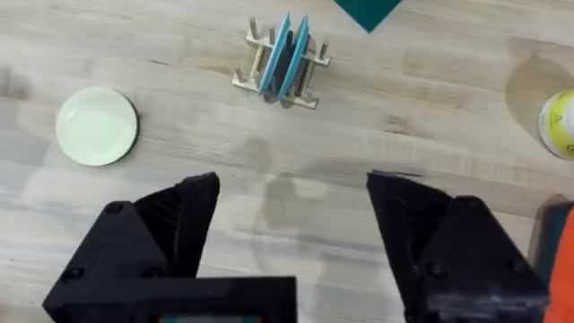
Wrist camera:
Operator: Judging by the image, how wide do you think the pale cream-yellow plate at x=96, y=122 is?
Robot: 4.7 inches
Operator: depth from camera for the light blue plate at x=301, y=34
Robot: 15.0 inches
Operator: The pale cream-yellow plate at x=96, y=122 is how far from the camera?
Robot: 18.9 inches
